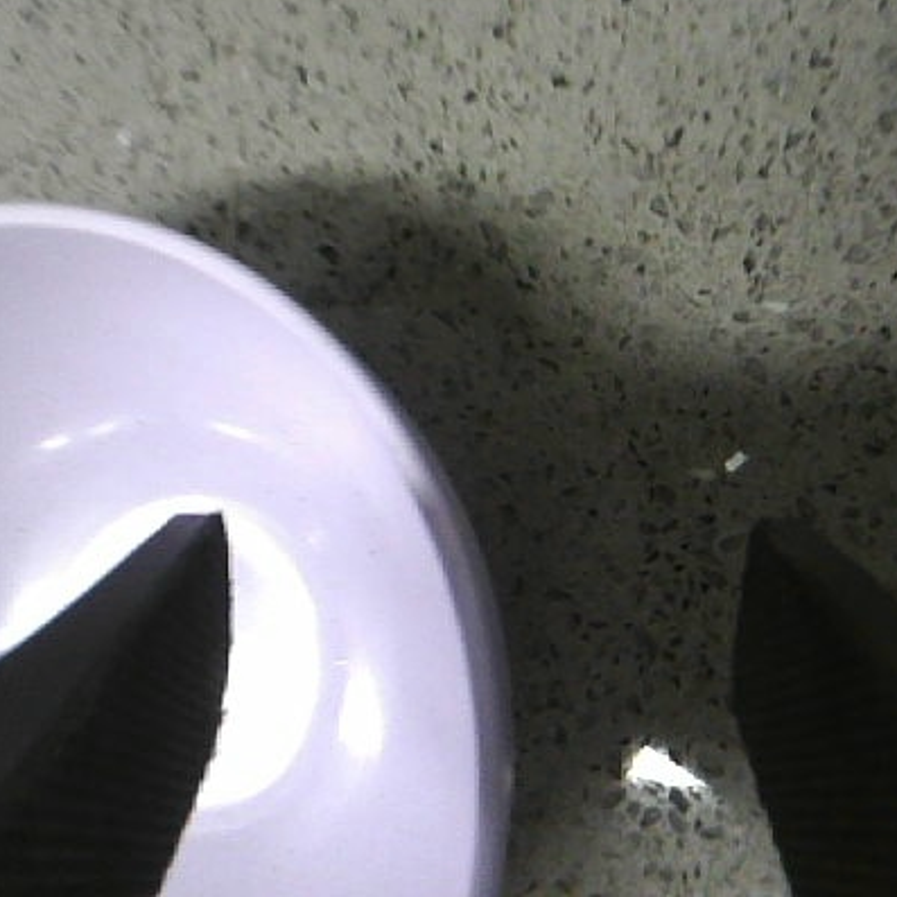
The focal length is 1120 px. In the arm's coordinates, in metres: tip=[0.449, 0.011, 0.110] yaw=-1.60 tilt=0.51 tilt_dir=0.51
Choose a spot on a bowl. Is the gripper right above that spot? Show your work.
Bowl: at (12, 387)
Spot straight below the gripper: (490, 605)
Gap right in the picture ~ -0.084 m
Gap up in the picture ~ 0.022 m
Picture right, in the arm's axes = (cos(yaw), sin(yaw)) = (cos(-1.60), sin(-1.60)) = (-0.029, -1.000)
Picture up, in the arm's axes = (-sin(yaw), cos(yaw)) = (1.000, -0.029)
Move = gap right * picture right + gap up * picture up = -0.084 * (-0.029, -1.000) + 0.022 * (1.000, -0.029) = (0.024, 0.083) m
Target = tip + move = (0.449, 0.011) + (0.024, 0.083) = (0.473, 0.094) m
Length of the move = sqrt(0.024**2 + 0.083**2) = 0.086 m
Lined up (within 0.02 m)? 0.086 >= 0.02, so no
